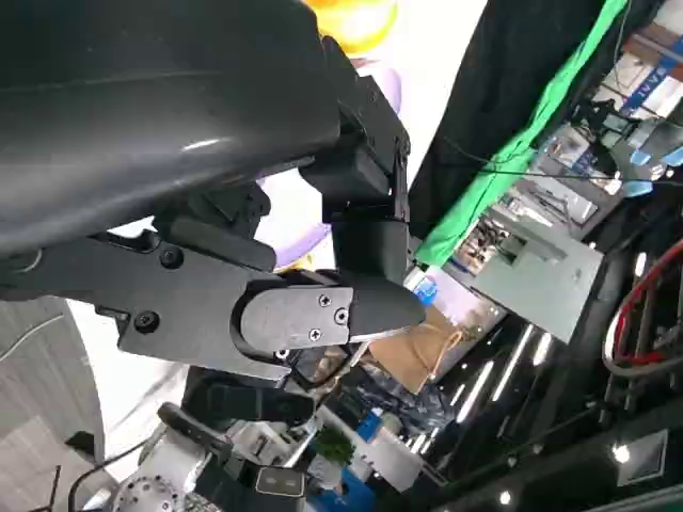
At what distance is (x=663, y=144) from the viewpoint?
3.419 feet

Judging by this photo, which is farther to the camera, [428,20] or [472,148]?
[472,148]

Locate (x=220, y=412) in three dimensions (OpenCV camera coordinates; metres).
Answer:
(-0.115, 0.142, 0.382)

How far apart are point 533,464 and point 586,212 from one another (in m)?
3.109

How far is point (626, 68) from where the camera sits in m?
3.910

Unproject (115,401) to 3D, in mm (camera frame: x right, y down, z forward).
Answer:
(-181, 113, 326)

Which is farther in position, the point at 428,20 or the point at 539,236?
the point at 539,236

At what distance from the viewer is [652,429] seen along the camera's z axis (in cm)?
269.9

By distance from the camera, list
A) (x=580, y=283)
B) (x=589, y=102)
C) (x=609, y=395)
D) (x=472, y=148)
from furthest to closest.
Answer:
1. (x=609, y=395)
2. (x=580, y=283)
3. (x=589, y=102)
4. (x=472, y=148)

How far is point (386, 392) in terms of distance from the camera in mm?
1782

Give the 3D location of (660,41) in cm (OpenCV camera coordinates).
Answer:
(277.2, -193.0, 368.3)

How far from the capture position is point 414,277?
113.2 centimetres

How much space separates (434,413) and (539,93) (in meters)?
1.363

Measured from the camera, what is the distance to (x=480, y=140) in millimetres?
851

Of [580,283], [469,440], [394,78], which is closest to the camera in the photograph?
[394,78]

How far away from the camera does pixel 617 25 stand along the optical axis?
2.706 ft

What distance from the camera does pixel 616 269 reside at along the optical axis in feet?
14.624

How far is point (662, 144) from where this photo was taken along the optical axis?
1043 mm

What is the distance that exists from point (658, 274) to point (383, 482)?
3750mm

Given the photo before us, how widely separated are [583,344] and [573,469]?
4.765 ft

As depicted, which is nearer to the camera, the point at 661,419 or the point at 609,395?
the point at 661,419

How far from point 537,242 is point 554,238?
7.7 centimetres

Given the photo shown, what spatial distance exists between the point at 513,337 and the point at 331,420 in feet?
7.857
